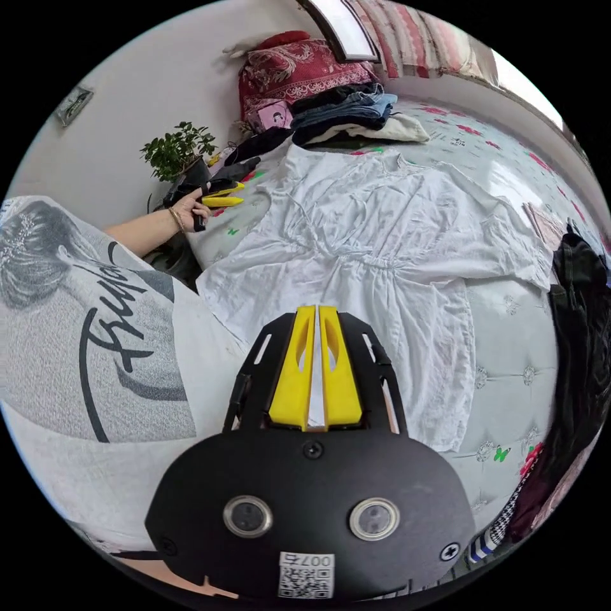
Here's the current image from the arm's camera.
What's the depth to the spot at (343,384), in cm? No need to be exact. Estimated at 7 cm.
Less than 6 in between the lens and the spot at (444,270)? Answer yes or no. no
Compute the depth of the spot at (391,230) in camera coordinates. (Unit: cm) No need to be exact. Depth: 28 cm.
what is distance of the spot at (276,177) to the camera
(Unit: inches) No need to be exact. 20 in.
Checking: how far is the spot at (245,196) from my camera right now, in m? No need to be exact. It's 0.54 m away.
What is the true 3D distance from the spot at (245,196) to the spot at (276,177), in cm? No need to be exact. Straight line: 12 cm.
